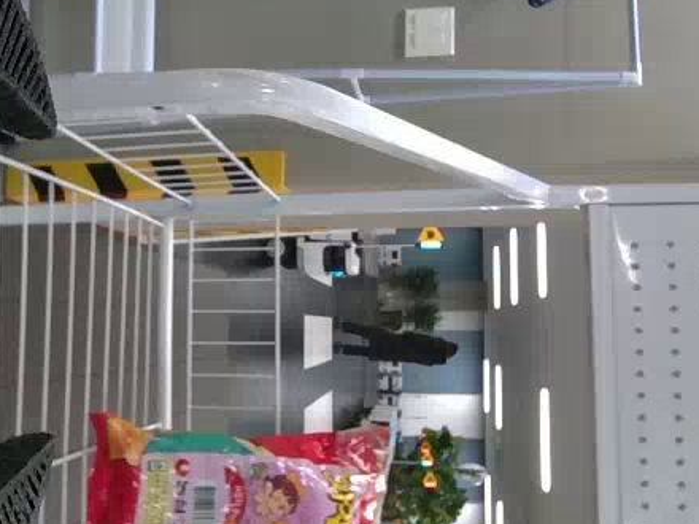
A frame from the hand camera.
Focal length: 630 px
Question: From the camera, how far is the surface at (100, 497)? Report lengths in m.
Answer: 0.381 metres

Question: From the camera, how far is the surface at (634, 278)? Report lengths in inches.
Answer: 19.1 inches

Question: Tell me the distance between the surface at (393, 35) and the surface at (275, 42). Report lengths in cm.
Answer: 30.2 centimetres

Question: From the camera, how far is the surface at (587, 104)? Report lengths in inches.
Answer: 59.1 inches

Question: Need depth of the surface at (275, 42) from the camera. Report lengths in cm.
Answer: 162.4 centimetres

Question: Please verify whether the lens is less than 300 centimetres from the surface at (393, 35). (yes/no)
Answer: Yes

